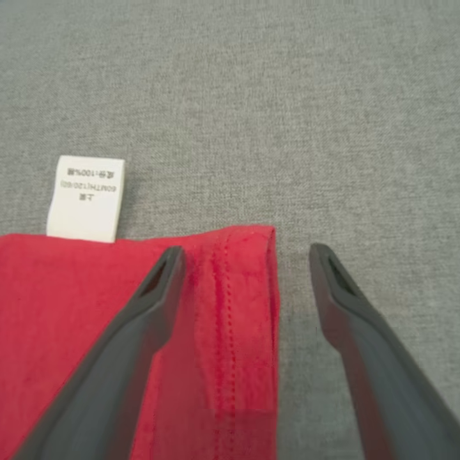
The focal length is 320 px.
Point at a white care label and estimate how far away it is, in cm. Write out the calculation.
Pixel: (85, 203)
Endpoints: (81, 239), (90, 157)
Apparent size = √((90 − 81)² + (239 − 157)²) = 82 px
True size ≈ 3.1 cm
Distance = focal length × true size / apparent size = 320 × 3.1 / 82 = 12.1 cm
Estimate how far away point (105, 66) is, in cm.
15.5
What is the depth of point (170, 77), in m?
0.15
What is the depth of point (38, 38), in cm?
17.1
